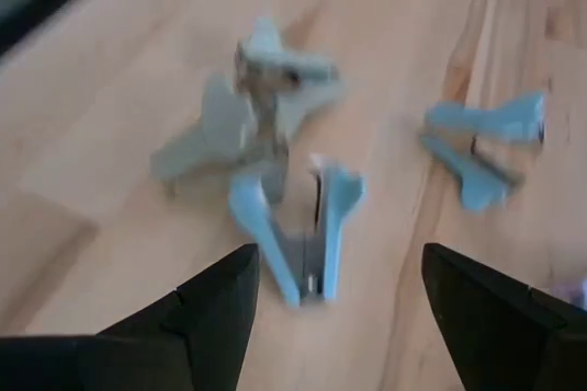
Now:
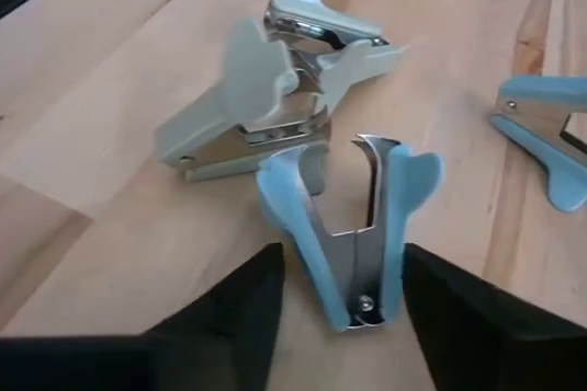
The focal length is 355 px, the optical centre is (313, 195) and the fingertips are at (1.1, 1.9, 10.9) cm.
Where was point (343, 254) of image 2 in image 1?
[296, 249]
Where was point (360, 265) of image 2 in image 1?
[308, 258]
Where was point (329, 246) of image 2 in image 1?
[285, 245]
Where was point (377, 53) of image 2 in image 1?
[328, 87]
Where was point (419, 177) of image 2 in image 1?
[348, 195]
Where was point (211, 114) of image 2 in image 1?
[195, 146]
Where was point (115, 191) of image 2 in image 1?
[119, 204]
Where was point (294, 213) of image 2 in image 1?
[257, 221]
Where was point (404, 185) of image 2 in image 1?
[339, 199]
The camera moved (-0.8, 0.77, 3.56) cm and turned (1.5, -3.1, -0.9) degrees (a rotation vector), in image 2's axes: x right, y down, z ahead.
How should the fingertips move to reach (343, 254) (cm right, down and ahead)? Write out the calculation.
Same point in image 1: (296, 249)
Lens distortion: small
Without the rotation = (296, 249) rotated by (-1.5, 3.1, 0.9) degrees = (314, 258)
Disparity in x = 314 - 343 = -29 px
Pixels from centre = 314 - 313 = 1 px
Depth = (focal length * move right - pixels from centre * move ahead) / disparity = (355 * (-0.8) - 1 * 3.56) / (-29) = (-284 - 3.56) / (-29) = -287.56 / (-29) = 9.9 cm
Right of the camera = (x - centre x) * depth / focal length = (343 - 313) * 9.9 / 355 = 0.8 cm
Down from the camera = (y - centre y) * depth / focal length = (254 - 195) * 9.9 / 355 = 1.6 cm
Offset = (right, down, depth) - fingertips = (0.8, 1.6, 9.9) - (1.1, 1.9, 10.9) = (-0.3, -0.3, -1.0) cm
Would the fingertips close on that exact spot? yes
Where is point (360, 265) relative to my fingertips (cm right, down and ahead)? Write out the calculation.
Same point in image 1: (308, 258)
Lens distortion: small
Without the rotation = (308, 258) rotated by (-1.5, 3.1, 0.9) degrees = (326, 268)
Disparity in x = 326 - 360 = -34 px
Pixels from centre = 326 - 313 = 13 px
Depth = (focal length * move right - pixels from centre * move ahead) / disparity = (355 * (-0.8) - 13 * 3.56) / (-34) = (-284 - 46.28) / (-34) = -330.28 / (-34) = 9.7 cm
Right of the camera = (x - centre x) * depth / focal length = (360 - 313) * 9.7 / 355 = 1.3 cm
Down from the camera = (y - centre y) * depth / focal length = (265 - 195) * 9.7 / 355 = 1.9 cm
Offset = (right, down, depth) - fingertips = (1.3, 1.9, 9.7) - (1.1, 1.9, 10.9) = (0.2, 0.0, -1.2) cm
Would the fingertips close on that exact spot? yes
